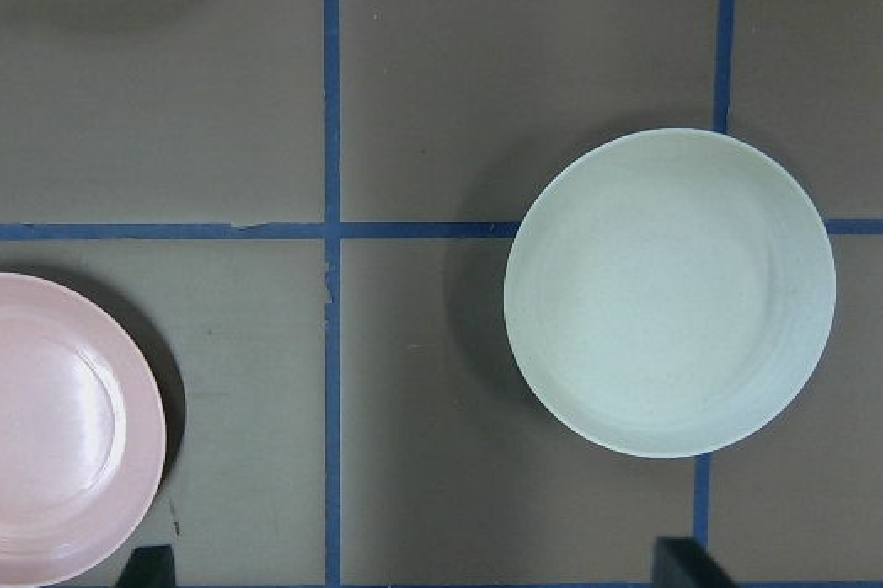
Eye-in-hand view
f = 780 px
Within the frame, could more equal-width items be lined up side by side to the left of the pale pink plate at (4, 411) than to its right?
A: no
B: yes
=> A
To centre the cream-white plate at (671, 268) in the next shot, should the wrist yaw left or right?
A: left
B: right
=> B
